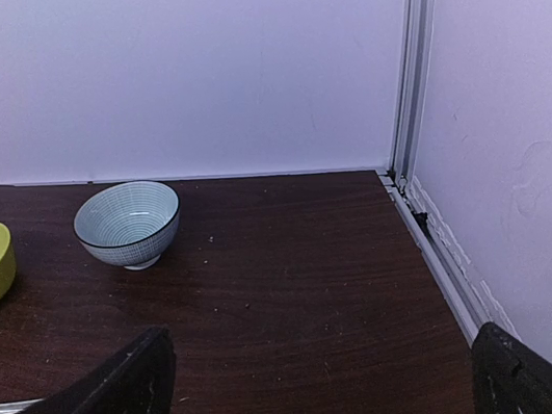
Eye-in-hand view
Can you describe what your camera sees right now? I'm looking at a dark wood-grain surface enclosed by pale walls, with a metal strip running up the corner on the right. A patterned bowl sits towards the back left, and part of a rounded yellow object shows at the left edge. Two dark shapes, probably my gripper fingers, stick in at the bottom, and the surface between them is mostly empty.
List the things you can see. A pale blue-white bowl, part of a yellow object, a dark wooden surface, pale walls, metal strips and two dark gripper fingers.
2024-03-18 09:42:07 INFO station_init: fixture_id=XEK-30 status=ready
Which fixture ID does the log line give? XEK-30
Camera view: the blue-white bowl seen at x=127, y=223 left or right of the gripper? The answer is left.
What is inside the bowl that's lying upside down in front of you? The bowl is actually upright, and I can't see anything in it.
